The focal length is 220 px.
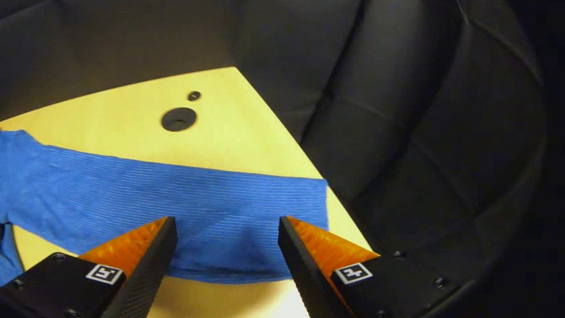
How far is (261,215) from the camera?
8.18 inches

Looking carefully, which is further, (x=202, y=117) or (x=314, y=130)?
(x=314, y=130)

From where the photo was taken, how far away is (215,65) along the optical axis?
41.8cm

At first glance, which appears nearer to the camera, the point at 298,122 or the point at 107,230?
the point at 107,230

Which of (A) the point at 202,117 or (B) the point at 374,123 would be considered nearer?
(A) the point at 202,117

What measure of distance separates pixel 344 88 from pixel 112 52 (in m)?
0.594

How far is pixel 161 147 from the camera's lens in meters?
0.257

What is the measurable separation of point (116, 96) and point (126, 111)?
0.076 metres

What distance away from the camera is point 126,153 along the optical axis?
9.39 inches

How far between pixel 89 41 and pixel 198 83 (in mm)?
247

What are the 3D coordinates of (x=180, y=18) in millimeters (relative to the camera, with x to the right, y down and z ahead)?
(-170, -292, 284)

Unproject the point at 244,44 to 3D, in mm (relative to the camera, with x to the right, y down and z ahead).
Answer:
(-70, -281, 403)

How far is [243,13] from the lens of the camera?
33.8 cm

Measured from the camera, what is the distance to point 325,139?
730 mm

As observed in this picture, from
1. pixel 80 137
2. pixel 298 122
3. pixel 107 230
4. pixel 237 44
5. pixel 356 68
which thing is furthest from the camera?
pixel 298 122

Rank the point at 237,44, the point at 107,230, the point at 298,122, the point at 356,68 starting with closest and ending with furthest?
the point at 107,230
the point at 237,44
the point at 356,68
the point at 298,122

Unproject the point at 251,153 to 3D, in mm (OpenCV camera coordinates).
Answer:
(-40, -8, 275)

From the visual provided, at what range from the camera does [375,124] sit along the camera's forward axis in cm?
58.1

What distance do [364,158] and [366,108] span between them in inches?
6.98

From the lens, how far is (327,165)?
0.773m

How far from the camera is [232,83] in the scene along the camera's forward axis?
386mm

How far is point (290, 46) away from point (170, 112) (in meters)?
0.342

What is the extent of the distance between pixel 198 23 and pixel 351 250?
44.5cm
